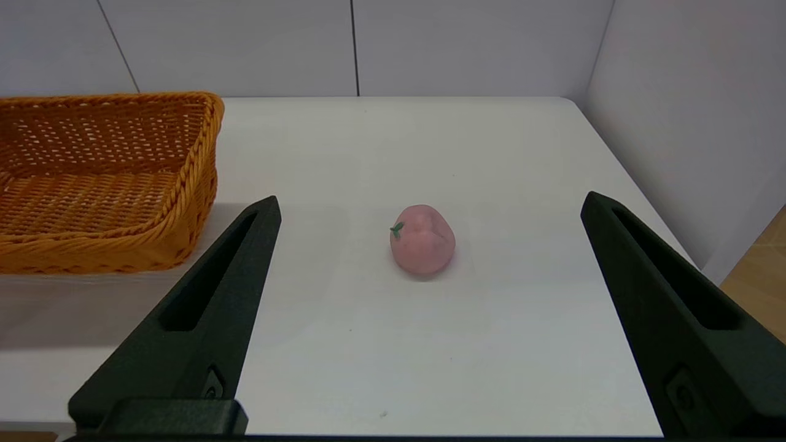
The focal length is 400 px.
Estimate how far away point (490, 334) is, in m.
0.41
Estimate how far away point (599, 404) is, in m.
0.35
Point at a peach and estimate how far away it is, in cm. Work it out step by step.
Position in the image: (422, 239)
Edge pixels: (396, 221), (449, 264)
Size in pixels = √((449 − 396)² + (264 − 221)²) = 68 px
Real size ≈ 7.8 cm
Distance from the camera = focal length × real size / size in pixels = 400 × 7.8 / 68 = 45.9 cm
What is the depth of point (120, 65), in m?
0.78
